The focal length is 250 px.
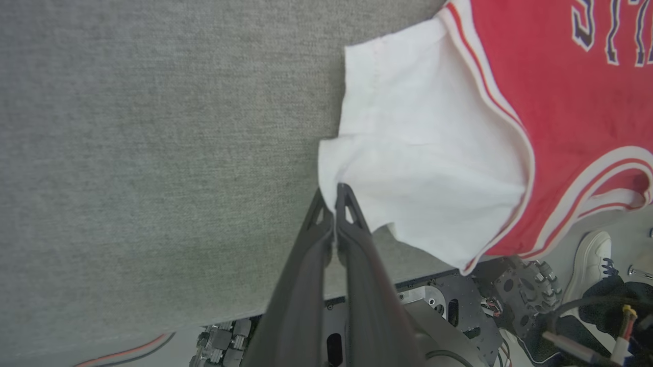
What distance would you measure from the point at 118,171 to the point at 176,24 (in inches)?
2.42

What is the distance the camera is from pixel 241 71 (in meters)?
0.100

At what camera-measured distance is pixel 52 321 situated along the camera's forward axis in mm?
107

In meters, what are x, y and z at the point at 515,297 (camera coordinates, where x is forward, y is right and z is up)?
(0.449, 0.354, -0.230)

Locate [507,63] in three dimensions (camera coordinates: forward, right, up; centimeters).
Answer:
(13.2, 9.9, 6.1)

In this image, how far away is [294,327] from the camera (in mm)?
55

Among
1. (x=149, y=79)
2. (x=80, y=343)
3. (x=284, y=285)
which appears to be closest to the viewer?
(x=284, y=285)

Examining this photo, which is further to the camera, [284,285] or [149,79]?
[149,79]

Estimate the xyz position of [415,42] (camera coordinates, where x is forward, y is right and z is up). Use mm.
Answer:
(110, 40, 59)

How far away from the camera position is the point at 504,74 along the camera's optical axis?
13.3 cm

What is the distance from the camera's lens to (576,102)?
153 mm

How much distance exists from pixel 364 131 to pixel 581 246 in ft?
3.487

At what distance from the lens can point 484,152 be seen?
13.8cm

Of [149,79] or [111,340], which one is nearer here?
[149,79]

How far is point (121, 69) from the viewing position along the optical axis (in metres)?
0.089

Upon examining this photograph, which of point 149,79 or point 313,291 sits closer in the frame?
point 313,291

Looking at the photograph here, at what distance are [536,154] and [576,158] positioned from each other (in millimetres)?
42

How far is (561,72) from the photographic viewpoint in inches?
5.67

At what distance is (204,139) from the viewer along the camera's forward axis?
103 mm

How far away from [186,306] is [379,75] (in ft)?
0.489

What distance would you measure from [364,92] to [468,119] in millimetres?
65

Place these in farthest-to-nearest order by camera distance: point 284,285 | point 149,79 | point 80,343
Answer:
point 80,343 > point 149,79 > point 284,285

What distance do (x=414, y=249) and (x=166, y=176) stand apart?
141 millimetres
